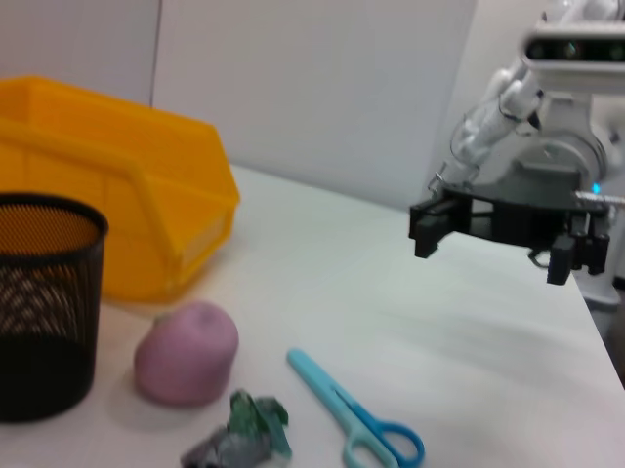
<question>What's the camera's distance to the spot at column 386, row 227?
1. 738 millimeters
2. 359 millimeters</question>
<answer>1.</answer>
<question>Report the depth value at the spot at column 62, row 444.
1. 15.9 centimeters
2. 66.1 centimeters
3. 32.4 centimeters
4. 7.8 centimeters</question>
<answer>3.</answer>
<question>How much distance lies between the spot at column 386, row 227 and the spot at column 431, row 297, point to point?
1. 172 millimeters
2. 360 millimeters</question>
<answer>1.</answer>
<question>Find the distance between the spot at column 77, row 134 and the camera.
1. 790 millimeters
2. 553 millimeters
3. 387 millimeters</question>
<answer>2.</answer>
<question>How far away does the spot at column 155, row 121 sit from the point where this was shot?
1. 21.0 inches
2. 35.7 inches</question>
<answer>1.</answer>
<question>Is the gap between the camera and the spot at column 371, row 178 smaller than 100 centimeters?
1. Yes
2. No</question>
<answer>1.</answer>
